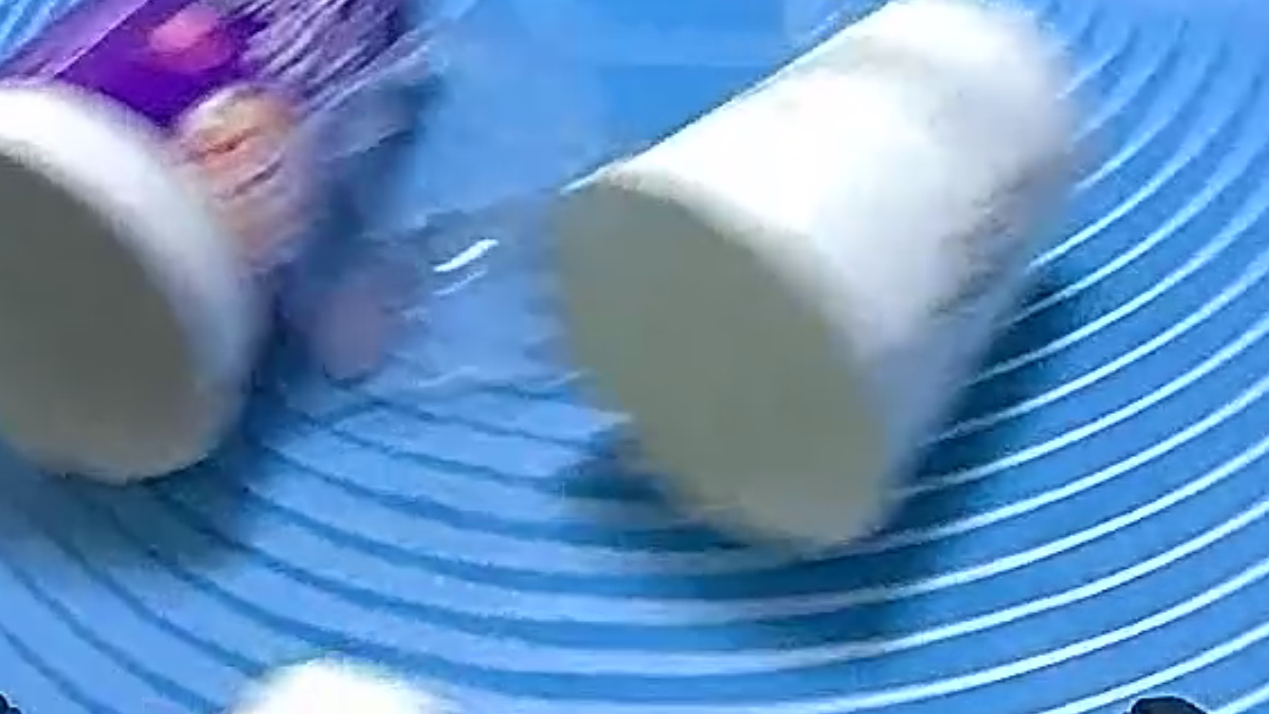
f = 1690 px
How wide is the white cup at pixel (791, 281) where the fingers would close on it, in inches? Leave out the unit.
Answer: 2.2
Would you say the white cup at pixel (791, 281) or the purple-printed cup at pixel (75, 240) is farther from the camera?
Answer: purple-printed cup
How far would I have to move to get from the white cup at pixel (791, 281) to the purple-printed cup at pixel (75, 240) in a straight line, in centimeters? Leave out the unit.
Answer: 12.1
